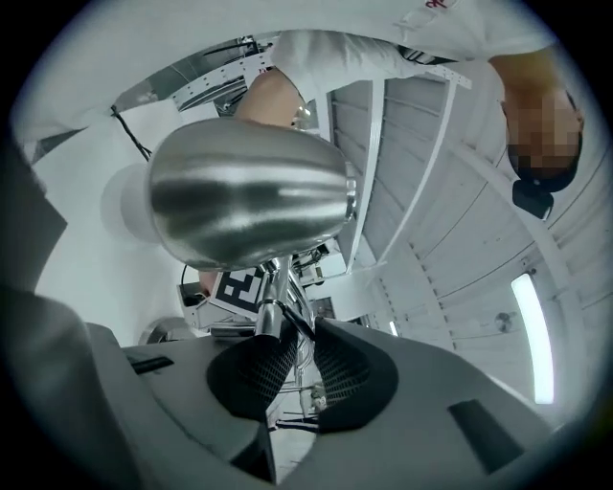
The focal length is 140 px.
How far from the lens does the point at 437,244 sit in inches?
67.16

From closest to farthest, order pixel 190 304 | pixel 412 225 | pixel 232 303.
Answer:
pixel 232 303 < pixel 190 304 < pixel 412 225

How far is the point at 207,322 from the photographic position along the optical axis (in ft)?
0.43

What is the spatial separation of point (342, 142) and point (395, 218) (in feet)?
2.59

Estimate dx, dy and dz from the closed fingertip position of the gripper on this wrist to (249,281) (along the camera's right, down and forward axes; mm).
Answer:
(-50, -16, 28)

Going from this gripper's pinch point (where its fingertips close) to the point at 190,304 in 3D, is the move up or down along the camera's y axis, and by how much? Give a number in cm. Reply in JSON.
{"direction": "down", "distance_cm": 3.0}

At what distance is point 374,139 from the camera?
50.3 centimetres

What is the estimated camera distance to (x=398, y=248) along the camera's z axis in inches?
107.69

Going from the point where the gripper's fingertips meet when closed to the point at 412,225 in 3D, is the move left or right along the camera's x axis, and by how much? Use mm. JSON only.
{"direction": "right", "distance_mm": 1851}

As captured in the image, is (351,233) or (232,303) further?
(351,233)

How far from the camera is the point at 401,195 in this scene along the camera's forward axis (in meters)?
0.98

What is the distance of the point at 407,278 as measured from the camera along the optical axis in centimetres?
261.6

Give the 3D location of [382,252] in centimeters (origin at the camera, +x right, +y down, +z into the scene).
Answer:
(88.6, 9.2, 156.3)

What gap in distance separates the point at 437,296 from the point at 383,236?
1.66 m

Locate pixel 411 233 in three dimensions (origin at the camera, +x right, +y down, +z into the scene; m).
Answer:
(1.897, -0.187, 2.271)

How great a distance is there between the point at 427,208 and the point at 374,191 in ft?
3.75

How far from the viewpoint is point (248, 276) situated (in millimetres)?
136

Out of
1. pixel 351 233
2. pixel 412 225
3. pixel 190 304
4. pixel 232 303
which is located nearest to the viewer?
pixel 232 303

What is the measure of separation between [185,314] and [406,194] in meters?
1.29

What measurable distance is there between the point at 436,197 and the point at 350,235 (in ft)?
4.89

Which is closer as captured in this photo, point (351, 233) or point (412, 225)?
point (351, 233)

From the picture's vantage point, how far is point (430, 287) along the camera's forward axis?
76.09 inches

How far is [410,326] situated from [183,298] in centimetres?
406.7

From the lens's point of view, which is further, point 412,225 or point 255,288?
point 412,225

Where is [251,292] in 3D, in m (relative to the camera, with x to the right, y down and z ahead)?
(-0.054, 0.047, 0.132)

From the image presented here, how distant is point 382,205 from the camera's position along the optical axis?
1309mm

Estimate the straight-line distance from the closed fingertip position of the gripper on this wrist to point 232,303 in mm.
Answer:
71
